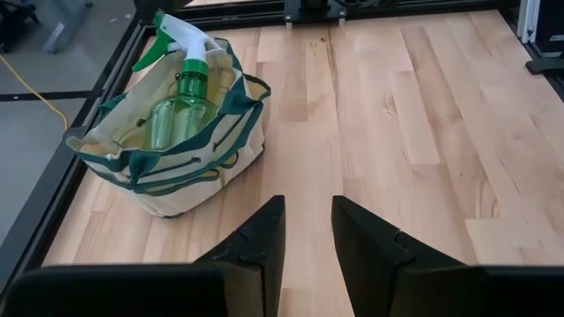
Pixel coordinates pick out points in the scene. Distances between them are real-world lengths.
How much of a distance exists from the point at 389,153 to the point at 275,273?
0.356 meters

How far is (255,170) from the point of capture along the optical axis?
0.405 metres

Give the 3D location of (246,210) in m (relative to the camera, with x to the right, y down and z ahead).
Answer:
(-0.050, 0.064, 0.373)

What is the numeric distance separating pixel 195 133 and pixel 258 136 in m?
0.105

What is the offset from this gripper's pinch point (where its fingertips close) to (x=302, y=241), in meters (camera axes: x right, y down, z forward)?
(0.012, 0.078, 0.234)

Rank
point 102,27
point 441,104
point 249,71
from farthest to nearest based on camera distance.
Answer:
point 102,27, point 249,71, point 441,104

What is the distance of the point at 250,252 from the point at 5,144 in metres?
2.287

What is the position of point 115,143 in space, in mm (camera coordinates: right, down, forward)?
(-176, -19, 296)

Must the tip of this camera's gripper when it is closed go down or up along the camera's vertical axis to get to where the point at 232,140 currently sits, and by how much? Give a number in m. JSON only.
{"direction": "up", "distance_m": 0.040}

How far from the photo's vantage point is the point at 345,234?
0.288 ft

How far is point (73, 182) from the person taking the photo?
0.416m

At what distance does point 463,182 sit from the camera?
365 millimetres

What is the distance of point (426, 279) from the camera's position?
0.154ft

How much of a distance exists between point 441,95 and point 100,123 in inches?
18.47

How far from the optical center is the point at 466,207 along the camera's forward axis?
13.67 inches

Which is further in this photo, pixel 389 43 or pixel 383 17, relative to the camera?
pixel 383 17

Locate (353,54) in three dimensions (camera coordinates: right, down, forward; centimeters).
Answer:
(12.8, -19.7, 52.3)

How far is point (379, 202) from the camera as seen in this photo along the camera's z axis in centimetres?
36.1

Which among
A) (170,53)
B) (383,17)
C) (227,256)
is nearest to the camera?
(227,256)

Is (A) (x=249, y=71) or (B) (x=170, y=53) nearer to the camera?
(B) (x=170, y=53)

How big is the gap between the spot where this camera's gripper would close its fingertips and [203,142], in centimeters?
18.8

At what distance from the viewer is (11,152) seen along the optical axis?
162.9cm

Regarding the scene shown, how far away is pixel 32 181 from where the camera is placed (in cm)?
150.2

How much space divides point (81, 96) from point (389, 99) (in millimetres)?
2057

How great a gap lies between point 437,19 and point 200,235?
1.932ft

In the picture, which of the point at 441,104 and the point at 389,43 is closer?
the point at 441,104

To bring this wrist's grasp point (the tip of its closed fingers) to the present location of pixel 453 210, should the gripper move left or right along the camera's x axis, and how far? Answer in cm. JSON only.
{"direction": "right", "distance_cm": 19.7}
